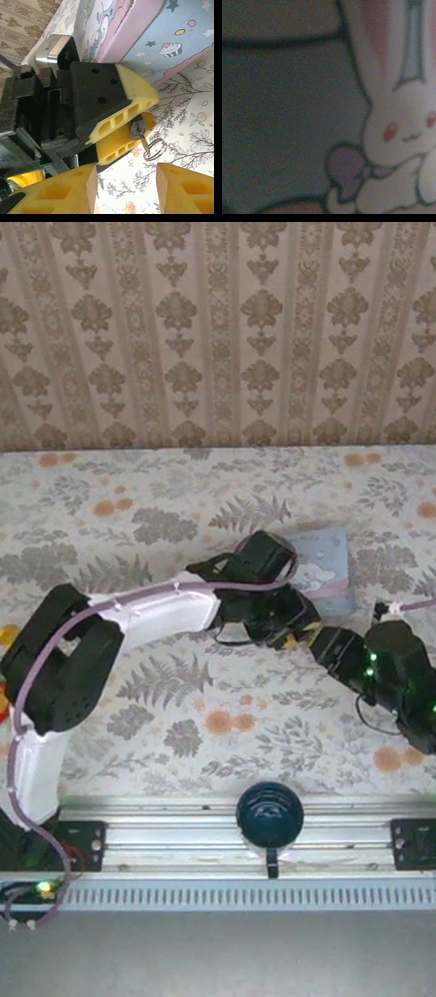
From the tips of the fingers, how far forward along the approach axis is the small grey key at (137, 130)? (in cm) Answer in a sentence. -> Depth-wise, along the approach, the small grey key at (137, 130) lies in front of the fingers by 4.9 centimeters.
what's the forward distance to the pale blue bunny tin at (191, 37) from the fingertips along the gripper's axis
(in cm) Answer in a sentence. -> In the pointing direction, the distance still to close between the jaws and the pale blue bunny tin at (191, 37) is 5.5 centimeters.
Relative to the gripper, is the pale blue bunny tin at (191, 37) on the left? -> no
